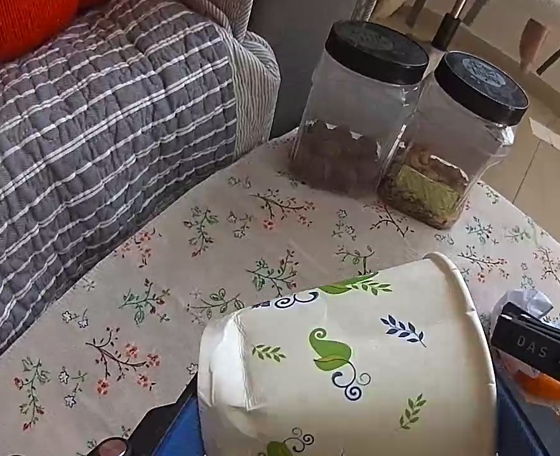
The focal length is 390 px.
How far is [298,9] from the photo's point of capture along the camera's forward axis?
36.0 centimetres

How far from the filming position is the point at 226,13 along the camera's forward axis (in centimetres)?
32.0

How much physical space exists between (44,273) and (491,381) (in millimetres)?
315

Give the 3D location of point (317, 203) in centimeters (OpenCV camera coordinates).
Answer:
(3.6, -2.3, 37.8)

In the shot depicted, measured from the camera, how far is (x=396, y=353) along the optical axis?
0.095 metres

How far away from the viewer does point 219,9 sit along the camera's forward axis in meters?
0.320

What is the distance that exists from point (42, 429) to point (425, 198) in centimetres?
40.2

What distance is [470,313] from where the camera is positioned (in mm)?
98

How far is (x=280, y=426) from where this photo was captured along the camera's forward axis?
91 millimetres

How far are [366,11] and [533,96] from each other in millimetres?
1347

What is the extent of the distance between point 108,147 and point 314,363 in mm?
244

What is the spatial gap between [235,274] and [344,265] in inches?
3.80

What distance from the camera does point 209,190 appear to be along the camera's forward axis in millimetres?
371

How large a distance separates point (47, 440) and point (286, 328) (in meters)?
0.234

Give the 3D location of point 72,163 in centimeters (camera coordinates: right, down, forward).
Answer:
(-15.1, -4.8, 25.2)

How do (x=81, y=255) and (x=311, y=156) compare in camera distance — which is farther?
(x=311, y=156)

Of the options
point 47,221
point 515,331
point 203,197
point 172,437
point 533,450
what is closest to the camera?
point 533,450

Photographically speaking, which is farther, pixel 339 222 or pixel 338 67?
pixel 339 222

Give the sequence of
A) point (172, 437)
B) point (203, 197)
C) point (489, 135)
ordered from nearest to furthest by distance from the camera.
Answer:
1. point (172, 437)
2. point (489, 135)
3. point (203, 197)

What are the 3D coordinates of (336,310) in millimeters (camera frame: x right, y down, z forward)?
(16, 23, 110)

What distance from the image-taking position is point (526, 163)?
3.299ft

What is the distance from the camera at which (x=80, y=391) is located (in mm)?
241

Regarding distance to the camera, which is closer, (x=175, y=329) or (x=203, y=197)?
(x=175, y=329)
